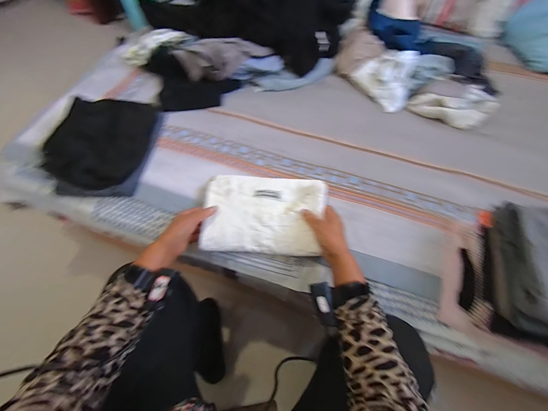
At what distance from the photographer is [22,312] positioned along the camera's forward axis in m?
1.047

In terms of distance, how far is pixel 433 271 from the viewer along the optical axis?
493 mm

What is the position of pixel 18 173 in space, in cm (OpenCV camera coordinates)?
(-65.9, -8.3, 61.7)

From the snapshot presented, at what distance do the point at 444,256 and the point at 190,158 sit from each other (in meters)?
0.619

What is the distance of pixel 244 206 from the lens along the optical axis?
534 mm

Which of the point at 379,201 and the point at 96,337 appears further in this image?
the point at 379,201

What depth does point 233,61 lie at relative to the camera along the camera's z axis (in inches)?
28.08

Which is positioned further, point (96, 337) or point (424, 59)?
point (424, 59)

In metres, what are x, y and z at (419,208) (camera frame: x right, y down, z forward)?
(0.335, 0.008, 0.552)

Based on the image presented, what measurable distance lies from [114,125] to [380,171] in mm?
690

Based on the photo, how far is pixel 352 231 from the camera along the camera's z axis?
20.51 inches

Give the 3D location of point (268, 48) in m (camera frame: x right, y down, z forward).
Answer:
(-0.018, -0.490, 0.746)

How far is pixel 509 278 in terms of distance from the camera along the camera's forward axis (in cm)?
39.0

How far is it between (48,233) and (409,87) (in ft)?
5.186

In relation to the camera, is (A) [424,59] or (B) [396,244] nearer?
(B) [396,244]

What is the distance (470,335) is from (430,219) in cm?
22.8

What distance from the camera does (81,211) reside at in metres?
0.601

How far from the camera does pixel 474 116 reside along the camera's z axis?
0.692 metres

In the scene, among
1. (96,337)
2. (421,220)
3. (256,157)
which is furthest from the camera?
(256,157)

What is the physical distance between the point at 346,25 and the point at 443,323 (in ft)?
2.986

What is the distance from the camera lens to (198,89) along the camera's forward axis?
0.721m

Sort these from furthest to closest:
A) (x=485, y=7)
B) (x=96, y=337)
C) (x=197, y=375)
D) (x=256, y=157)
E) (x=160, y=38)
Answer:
(x=485, y=7), (x=160, y=38), (x=197, y=375), (x=256, y=157), (x=96, y=337)

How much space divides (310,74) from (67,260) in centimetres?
136.0
